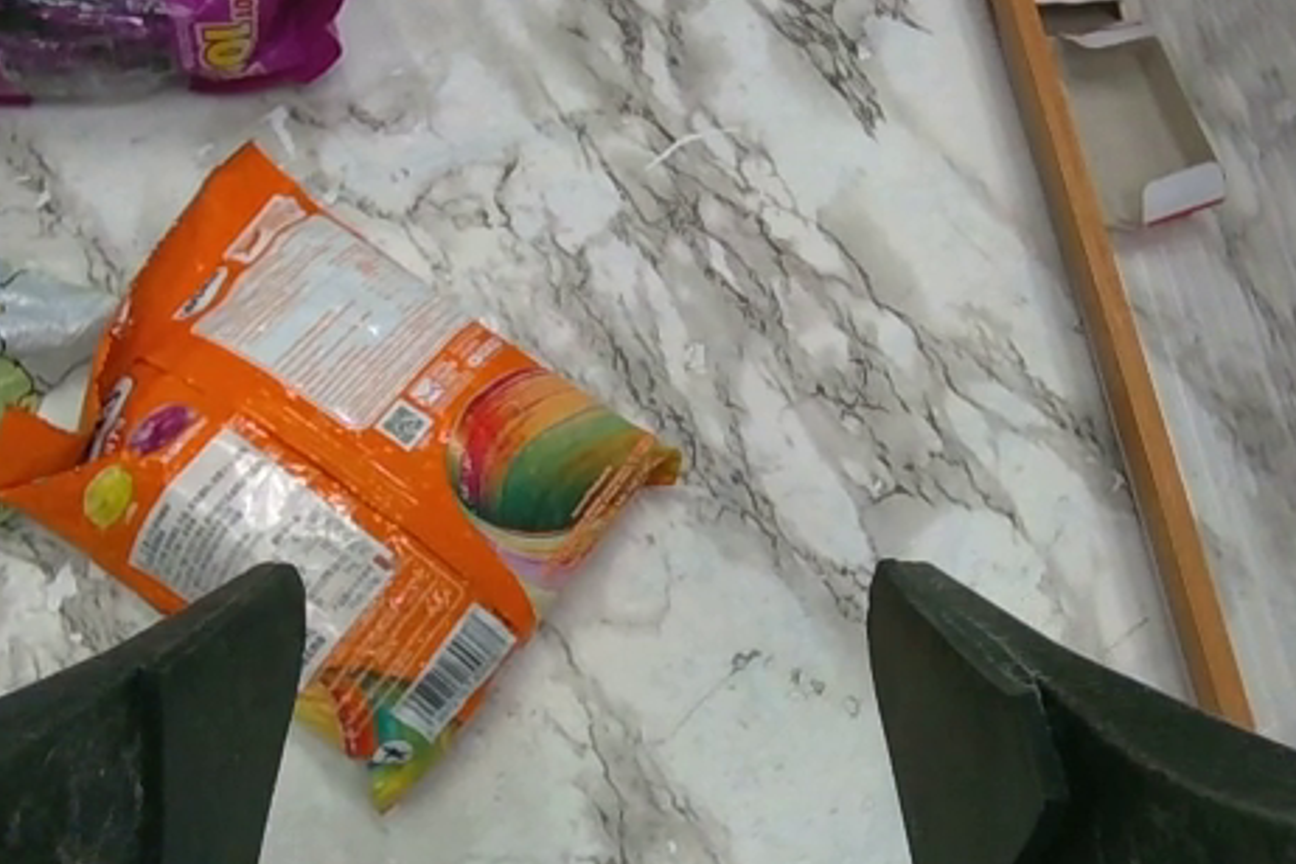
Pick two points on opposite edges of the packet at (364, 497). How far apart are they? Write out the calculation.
Physical span ≈ 14.6 cm
Edges: (123, 303), (529, 631)
Span in pixels = √((529 - 123)² + (631 - 303)²) = 522 px
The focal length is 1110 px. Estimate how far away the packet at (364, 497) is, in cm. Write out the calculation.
Depth = focal length × physical span / span in pixels = 1110 × 14.6 / 522 = 31.0 cm
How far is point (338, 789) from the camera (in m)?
0.303
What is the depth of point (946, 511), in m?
0.363
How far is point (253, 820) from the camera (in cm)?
12.7
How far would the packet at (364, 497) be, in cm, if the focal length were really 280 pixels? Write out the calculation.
Depth = focal length × physical span / span in pixels = 280 × 14.6 / 522 = 7.8 cm
